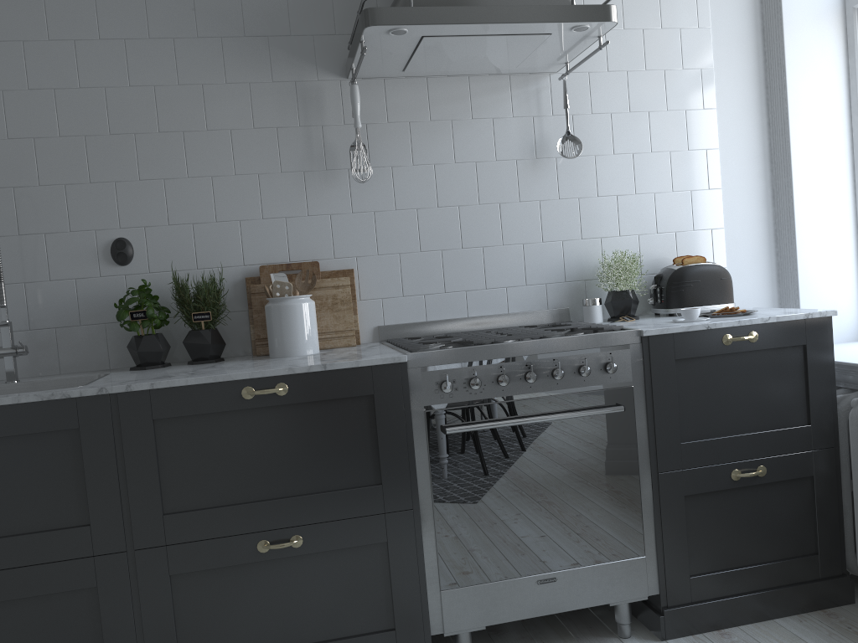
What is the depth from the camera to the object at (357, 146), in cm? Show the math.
Edge pixels: (350, 83), (366, 181)
Real size across the view ≈ 36.5 cm
Size in pixels = √((366 - 350)² + (181 - 83)²) = 99 px
Focal length ≈ 740 px
Distance = focal length × real size / size in pixels = 740 × 36.5 / 99 = 272.8 cm
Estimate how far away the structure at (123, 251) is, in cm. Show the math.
Edge pixels: (122, 237), (122, 266)
Real size across the view ≈ 10.4 cm
Size in pixels = 266 - 237 = 29 px
Distance = focal length × real size / size in pixels = 740 × 10.4 / 29 = 265.4 cm
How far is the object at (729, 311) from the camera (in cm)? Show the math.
Edge pixels: (712, 312), (747, 310)
Real size across the view ≈ 12.6 cm
Size in pixels = √((747 - 712)² + (312 - 310)²) = 35 px
Distance = focal length × real size / size in pixels = 740 × 12.6 / 35 = 266.4 cm
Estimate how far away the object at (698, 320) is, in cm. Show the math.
Edge pixels: (671, 320), (710, 319)
Real size across the view ≈ 13.5 cm
Size in pixels = √((710 - 671)² + (320 - 319)²) = 39 px
Distance = focal length × real size / size in pixels = 740 × 13.5 / 39 = 256.2 cm
